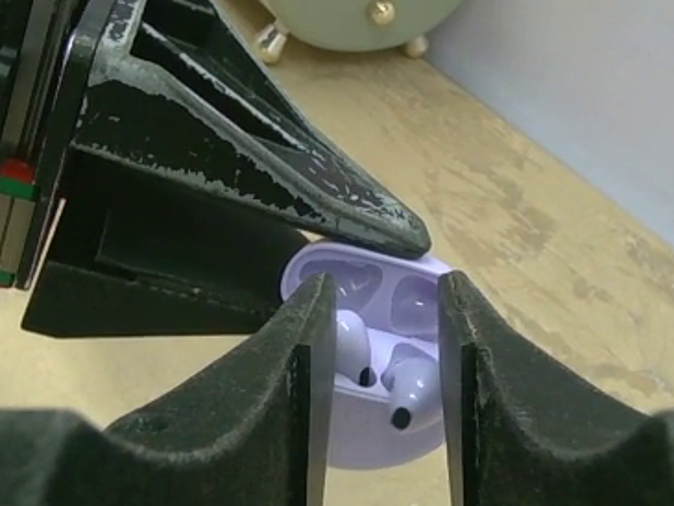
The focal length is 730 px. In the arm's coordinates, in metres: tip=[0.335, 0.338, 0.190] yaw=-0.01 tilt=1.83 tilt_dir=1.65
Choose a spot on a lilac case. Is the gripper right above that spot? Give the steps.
Lilac case: at (390, 292)
Where the gripper would land: (368, 332)
Offset right in the picture ~ 0.005 m
Offset up in the picture ~ 0.013 m
Picture right, in the arm's axes = (cos(yaw), sin(yaw)) = (cos(-0.01), sin(-0.01)) = (1.000, -0.010)
Picture up, in the arm's axes = (-sin(yaw), cos(yaw)) = (0.010, 1.000)
Move = offset right * picture right + offset up * picture up = 0.005 * (1.000, -0.010) + 0.013 * (0.010, 1.000) = (0.005, 0.013) m
New position = tip + move = (0.335, 0.338) + (0.005, 0.013) = (0.340, 0.351) m
Distance to move = sqrt(0.005**2 + 0.013**2) = 0.014 m
Lined up (within 0.02 m)? 0.014 < 0.02, so yes
